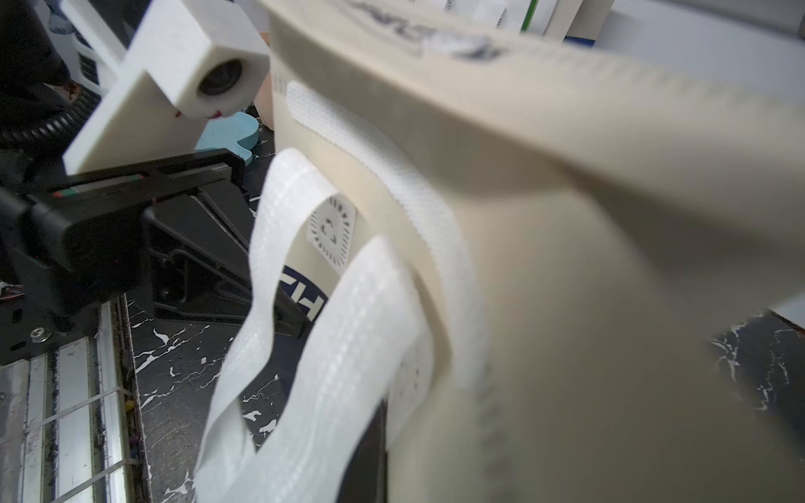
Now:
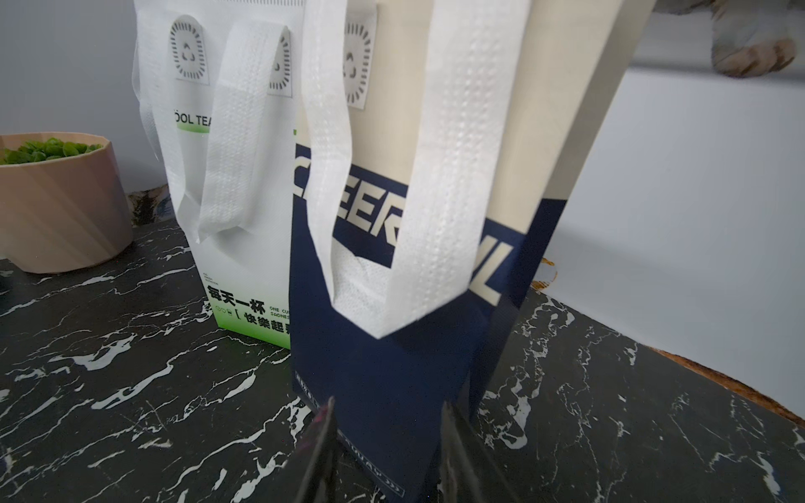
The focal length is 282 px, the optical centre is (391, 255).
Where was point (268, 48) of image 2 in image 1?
[492, 20]
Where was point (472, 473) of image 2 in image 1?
on the gripper
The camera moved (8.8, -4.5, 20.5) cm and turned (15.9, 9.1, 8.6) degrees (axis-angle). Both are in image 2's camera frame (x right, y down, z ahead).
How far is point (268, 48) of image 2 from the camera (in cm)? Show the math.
Match in image 1: (492, 20)
Lens distortion: small, but non-square pixels can throw off triangulation
Depth by eye ≈ 14.6 cm
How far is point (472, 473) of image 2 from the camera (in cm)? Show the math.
Match in image 1: it moves with the camera, so can't triangulate
Depth by eye ≈ 6.7 cm
